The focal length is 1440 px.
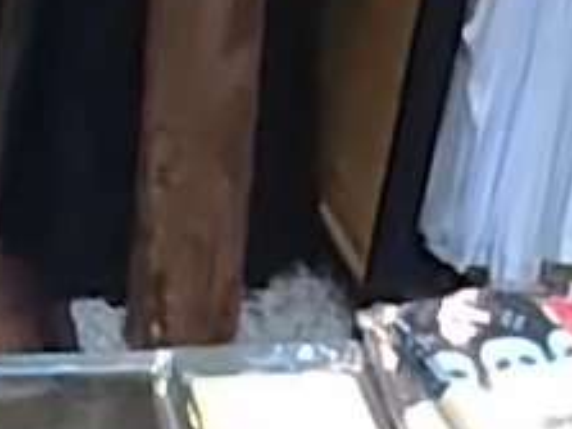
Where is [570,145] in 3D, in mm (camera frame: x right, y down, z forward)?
(515, -127, 2707)

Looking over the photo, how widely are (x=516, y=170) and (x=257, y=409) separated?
6.639 feet

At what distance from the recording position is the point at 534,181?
2.725 metres

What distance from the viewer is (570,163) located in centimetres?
272.3

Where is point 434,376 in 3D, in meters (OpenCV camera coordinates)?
(0.073, 0.081, 0.733)

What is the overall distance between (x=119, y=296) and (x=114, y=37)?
51.8 cm

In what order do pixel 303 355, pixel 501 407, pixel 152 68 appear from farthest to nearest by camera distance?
1. pixel 152 68
2. pixel 303 355
3. pixel 501 407

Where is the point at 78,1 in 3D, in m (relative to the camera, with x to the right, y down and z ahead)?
(-0.400, -0.411, 2.752)

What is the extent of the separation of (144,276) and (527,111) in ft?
2.540

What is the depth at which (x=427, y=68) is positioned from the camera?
8.845 feet

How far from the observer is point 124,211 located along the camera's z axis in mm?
2834

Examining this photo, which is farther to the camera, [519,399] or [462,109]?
[462,109]

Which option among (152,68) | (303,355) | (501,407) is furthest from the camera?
(152,68)

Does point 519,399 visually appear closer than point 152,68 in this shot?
Yes

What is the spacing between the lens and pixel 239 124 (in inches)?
104.12

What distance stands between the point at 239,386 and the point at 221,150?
1.910 meters

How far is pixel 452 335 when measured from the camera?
75.3cm

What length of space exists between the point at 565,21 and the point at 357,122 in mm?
522

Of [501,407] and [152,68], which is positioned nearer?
[501,407]

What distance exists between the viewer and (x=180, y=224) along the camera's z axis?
2.701 meters

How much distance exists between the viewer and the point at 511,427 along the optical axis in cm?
70.0

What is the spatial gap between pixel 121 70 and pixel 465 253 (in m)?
0.734

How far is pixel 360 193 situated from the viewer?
116.08 inches
